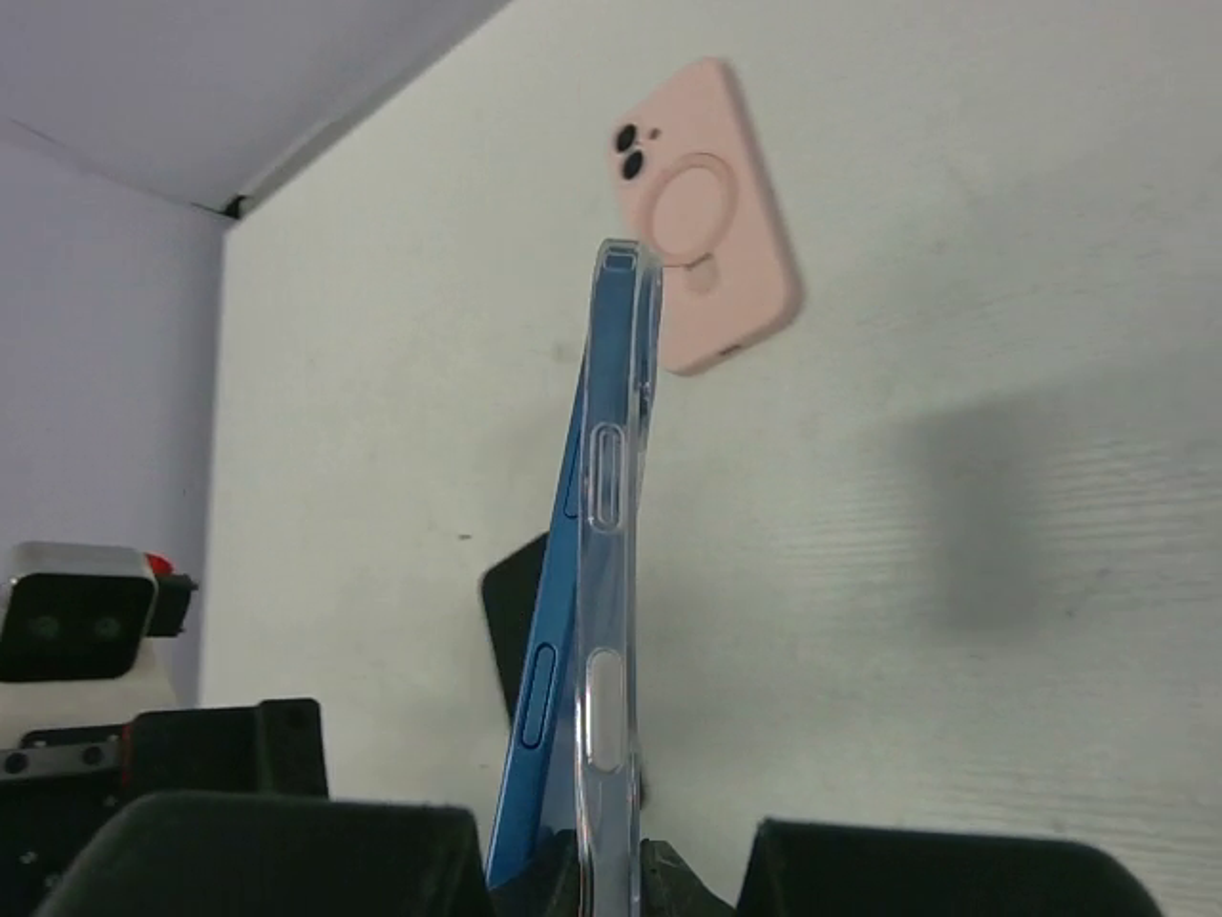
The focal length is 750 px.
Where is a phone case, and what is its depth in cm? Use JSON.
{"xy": [694, 191], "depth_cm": 31.8}
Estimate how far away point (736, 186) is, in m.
0.305
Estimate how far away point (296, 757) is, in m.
0.234
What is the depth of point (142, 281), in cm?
71.1
